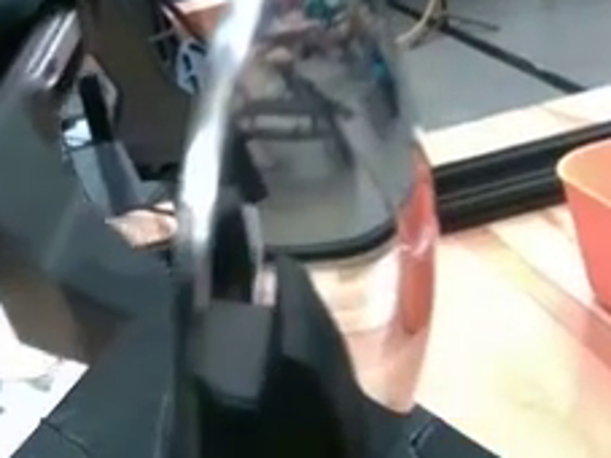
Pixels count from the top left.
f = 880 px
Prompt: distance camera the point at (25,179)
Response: approximately 143 millimeters

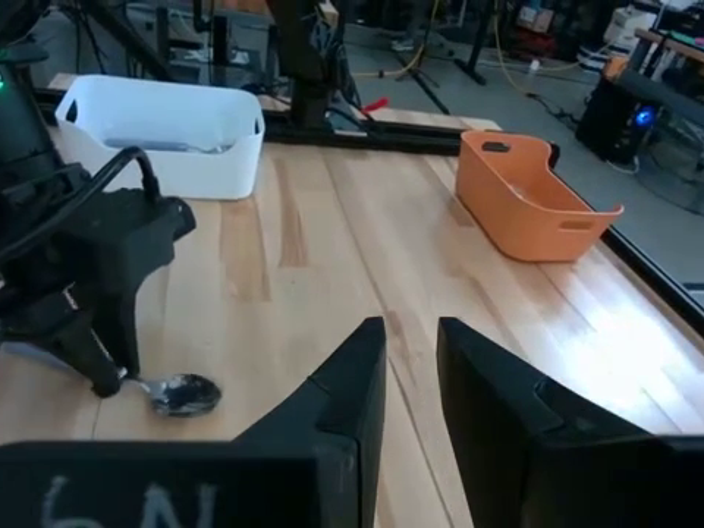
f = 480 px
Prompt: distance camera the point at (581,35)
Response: approximately 4739 millimeters

